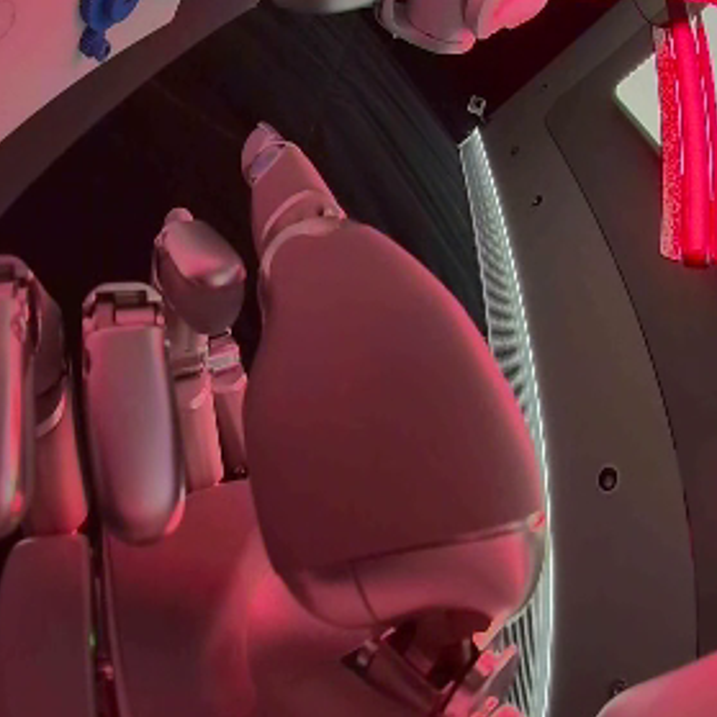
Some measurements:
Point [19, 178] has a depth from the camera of 0.19 metres.
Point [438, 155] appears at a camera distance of 2.24 metres.
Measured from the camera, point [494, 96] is 2.49 metres away.
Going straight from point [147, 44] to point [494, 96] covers 2.99 metres.
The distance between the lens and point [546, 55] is 2.34 metres.
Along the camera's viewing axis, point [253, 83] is 0.87 metres out.
